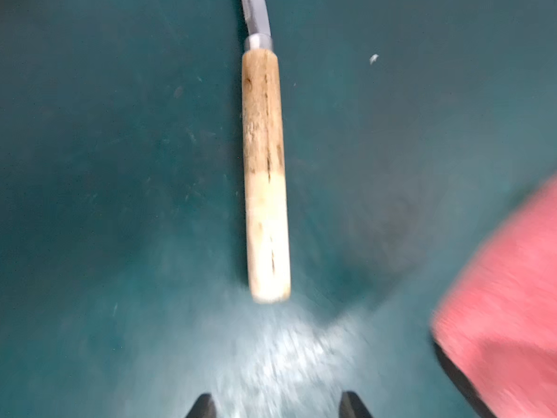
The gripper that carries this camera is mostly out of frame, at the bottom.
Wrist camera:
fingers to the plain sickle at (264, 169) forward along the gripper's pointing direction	10.0 cm
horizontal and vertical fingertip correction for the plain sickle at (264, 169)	0.8 cm to the left / 4.4 cm up
